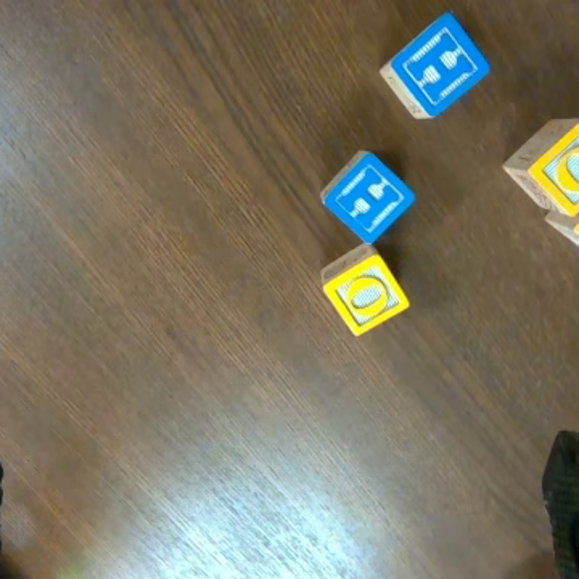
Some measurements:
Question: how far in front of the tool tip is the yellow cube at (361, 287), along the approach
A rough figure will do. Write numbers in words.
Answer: Six inches

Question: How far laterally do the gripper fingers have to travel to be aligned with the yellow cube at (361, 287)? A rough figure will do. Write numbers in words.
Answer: Right by two inches

